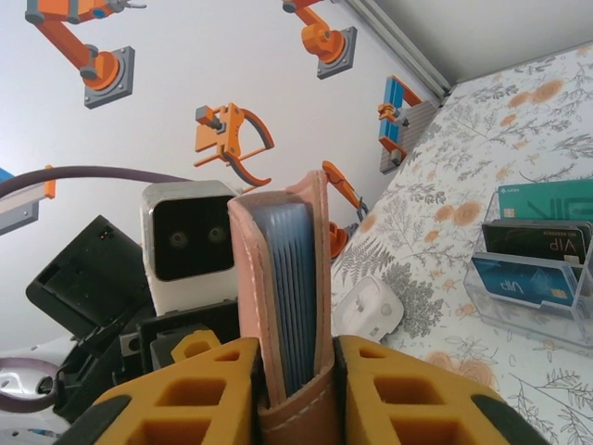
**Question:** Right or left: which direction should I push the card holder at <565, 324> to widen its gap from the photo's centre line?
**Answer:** right

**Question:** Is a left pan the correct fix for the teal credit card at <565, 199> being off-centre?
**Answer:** no

